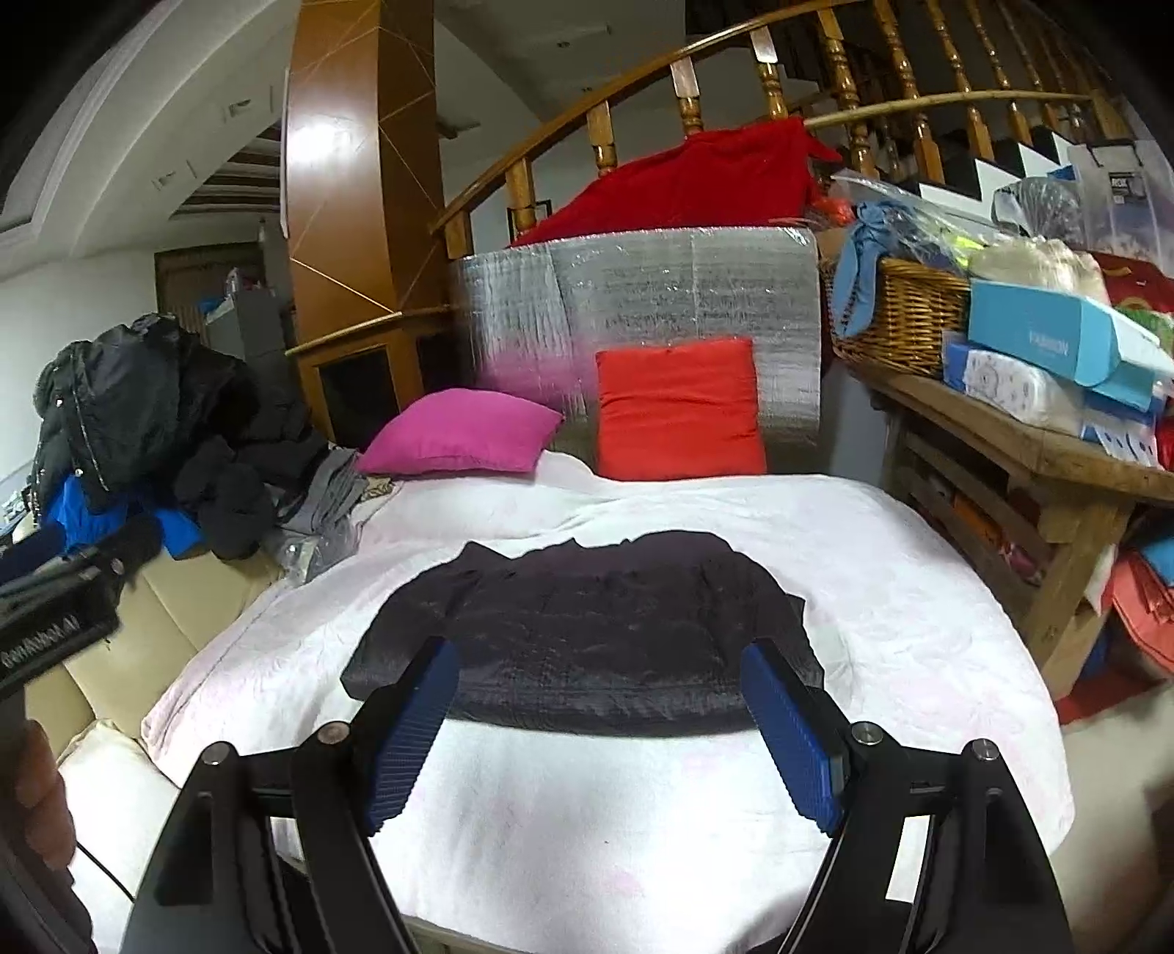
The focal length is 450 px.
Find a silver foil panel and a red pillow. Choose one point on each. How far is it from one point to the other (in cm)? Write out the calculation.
Silver foil panel: at (660, 287), depth ≈ 104.0 cm
Red pillow: at (678, 408), depth ≈ 102.8 cm
Gap across the image ≈ 33.1 cm
Depth gap = 104.0 − 102.8 = 1.2 cm
Distance = √(gap across the image² + depth gap²) = √(33.1² + 1.2²) = 33.1 cm
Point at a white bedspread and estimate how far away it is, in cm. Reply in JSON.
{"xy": [660, 821], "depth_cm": 30.5}
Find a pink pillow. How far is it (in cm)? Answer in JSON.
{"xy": [461, 434], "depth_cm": 84.3}
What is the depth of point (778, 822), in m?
0.283
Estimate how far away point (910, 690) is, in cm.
37.1
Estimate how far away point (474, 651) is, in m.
0.487
